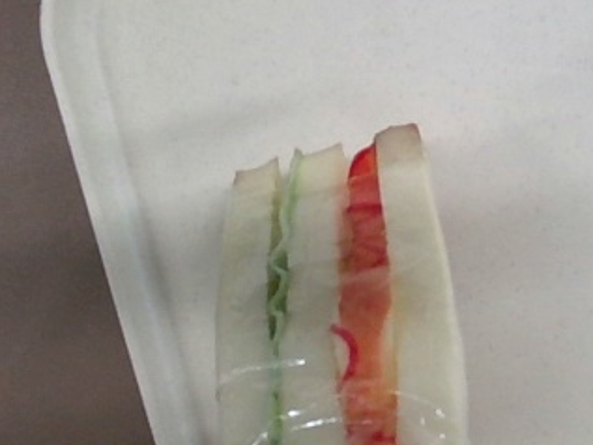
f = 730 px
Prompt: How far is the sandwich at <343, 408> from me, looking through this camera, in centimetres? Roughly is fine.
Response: The z-distance from the camera to the sandwich at <343, 408> is 13 centimeters.

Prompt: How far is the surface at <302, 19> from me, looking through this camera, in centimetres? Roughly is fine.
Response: The z-distance from the camera to the surface at <302, 19> is 22 centimeters.

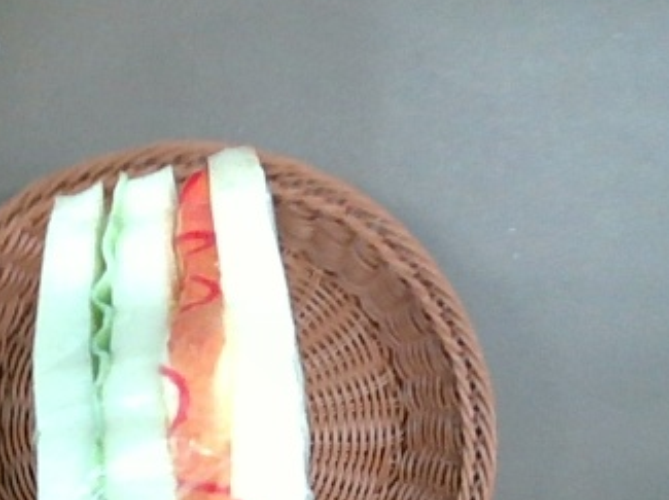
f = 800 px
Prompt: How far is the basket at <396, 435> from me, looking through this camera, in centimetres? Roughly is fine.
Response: The z-distance from the camera to the basket at <396, 435> is 42 centimeters.

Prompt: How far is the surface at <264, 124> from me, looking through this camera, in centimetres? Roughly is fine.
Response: The z-distance from the camera to the surface at <264, 124> is 42 centimeters.

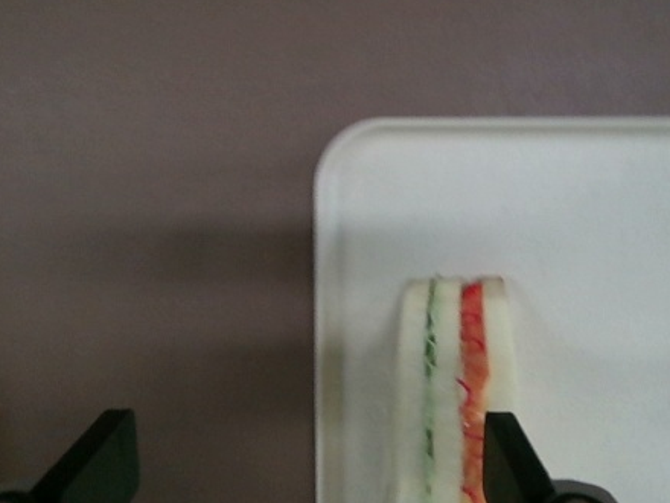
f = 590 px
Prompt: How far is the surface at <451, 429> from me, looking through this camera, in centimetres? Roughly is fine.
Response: The z-distance from the camera to the surface at <451, 429> is 25 centimeters.

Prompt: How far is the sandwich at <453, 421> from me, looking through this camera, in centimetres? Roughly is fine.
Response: The z-distance from the camera to the sandwich at <453, 421> is 25 centimeters.

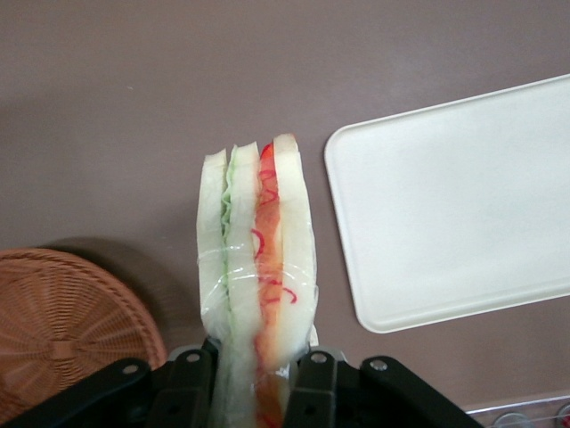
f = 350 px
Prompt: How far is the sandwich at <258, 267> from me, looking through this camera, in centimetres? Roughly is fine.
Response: The z-distance from the camera to the sandwich at <258, 267> is 13 centimeters.

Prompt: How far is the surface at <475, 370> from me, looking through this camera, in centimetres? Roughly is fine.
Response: The z-distance from the camera to the surface at <475, 370> is 46 centimeters.

